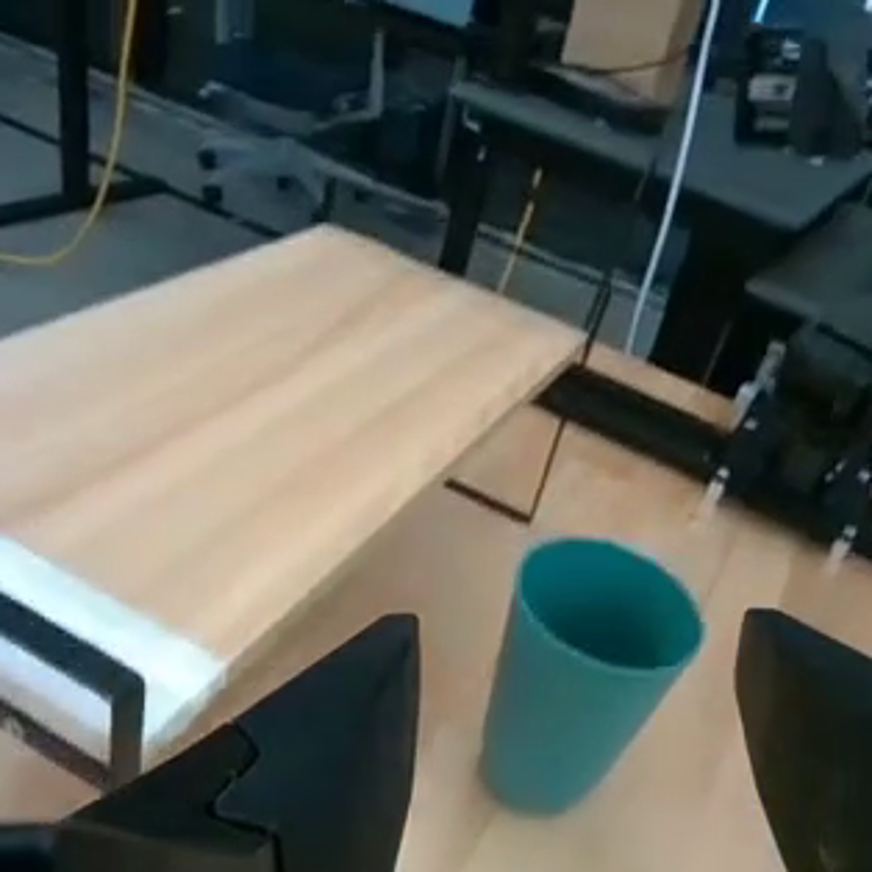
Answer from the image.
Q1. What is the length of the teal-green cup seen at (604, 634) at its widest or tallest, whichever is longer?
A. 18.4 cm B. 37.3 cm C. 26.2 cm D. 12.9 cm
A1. D. 12.9 cm

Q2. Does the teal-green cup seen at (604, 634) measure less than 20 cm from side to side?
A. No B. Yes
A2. B. Yes

